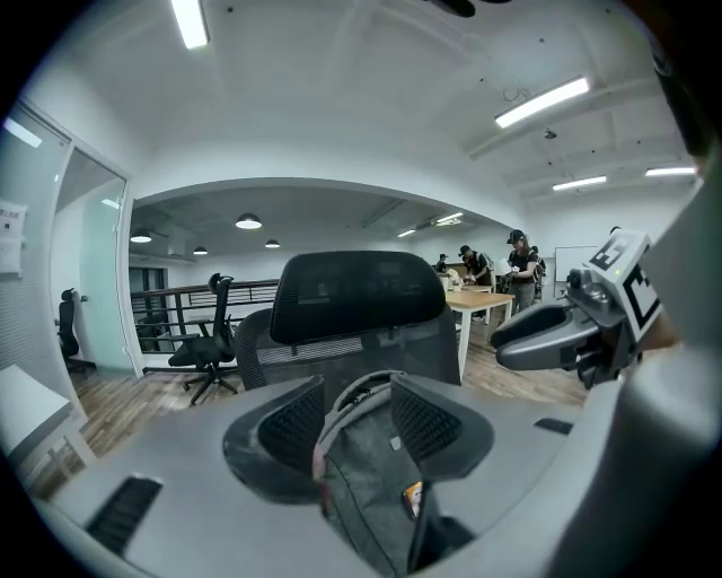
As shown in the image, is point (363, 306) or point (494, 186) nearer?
point (363, 306)

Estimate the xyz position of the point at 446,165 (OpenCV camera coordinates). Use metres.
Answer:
(1.517, -2.216, 2.397)

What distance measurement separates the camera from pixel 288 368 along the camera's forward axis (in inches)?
11.59

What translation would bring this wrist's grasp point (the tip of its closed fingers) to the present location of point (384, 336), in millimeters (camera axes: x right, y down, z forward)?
(47, 50, 265)

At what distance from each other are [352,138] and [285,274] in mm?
2602

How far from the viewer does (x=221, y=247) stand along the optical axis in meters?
4.92

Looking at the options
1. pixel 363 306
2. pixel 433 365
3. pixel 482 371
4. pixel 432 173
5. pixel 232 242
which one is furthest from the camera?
pixel 232 242

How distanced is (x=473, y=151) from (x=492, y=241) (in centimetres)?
291.4

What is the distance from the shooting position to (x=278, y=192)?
3.71m

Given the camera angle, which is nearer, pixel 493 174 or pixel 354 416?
pixel 354 416

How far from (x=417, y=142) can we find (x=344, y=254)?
315.1 cm

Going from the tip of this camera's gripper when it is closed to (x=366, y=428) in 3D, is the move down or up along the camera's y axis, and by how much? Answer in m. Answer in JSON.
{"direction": "down", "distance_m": 0.155}

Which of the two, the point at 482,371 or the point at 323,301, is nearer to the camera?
the point at 323,301

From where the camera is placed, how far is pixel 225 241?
4942 millimetres

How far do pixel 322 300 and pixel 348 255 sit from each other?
113 millimetres

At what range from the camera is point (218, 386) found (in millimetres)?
1224

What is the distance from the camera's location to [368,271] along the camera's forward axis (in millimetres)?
348

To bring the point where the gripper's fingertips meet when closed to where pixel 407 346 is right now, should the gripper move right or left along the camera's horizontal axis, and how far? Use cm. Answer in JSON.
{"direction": "right", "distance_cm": 10.6}

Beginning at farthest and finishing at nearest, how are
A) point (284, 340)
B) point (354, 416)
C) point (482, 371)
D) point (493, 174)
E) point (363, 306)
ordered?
point (493, 174) > point (482, 371) > point (363, 306) > point (284, 340) > point (354, 416)

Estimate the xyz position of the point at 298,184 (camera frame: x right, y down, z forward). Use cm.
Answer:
(-74.5, -129.8, 180.3)

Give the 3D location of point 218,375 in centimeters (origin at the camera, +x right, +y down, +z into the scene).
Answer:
(-127.5, 76.0, 117.7)

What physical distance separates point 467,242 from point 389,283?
239.66 inches

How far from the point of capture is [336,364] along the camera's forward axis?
327mm

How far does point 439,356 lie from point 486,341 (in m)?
2.48

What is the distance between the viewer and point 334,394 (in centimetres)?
30.8

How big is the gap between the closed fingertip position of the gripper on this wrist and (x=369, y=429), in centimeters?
19.2

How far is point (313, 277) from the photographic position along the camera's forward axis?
0.984 feet
